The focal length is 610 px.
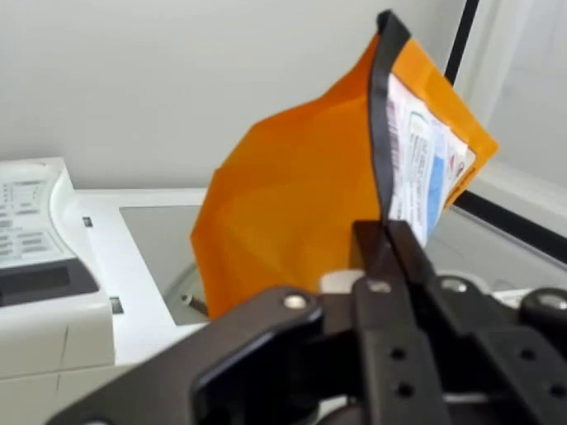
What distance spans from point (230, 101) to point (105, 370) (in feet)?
1.198

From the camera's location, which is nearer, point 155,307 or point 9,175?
point 155,307

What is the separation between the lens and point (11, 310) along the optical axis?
313 millimetres

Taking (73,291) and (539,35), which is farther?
(539,35)

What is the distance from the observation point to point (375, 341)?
0.334ft

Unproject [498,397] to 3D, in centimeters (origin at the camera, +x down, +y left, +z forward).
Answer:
(2.8, -3.3, 9.5)

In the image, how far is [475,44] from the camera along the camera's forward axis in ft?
2.181

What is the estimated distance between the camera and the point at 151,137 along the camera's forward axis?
0.608m

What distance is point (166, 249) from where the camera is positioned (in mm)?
597

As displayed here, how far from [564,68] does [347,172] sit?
49.2 centimetres

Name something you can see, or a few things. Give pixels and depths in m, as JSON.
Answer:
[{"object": "orange packet", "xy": [296, 194], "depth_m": 0.175}]

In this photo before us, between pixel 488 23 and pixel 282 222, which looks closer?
pixel 282 222

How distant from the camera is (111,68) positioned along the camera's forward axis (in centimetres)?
56.7

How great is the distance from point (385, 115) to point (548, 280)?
1.469 feet

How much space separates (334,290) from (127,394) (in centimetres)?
5.9

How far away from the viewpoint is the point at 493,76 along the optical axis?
651 millimetres

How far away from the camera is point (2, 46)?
0.523m

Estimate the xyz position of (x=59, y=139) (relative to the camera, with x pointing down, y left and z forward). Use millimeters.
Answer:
(-70, 215, 572)
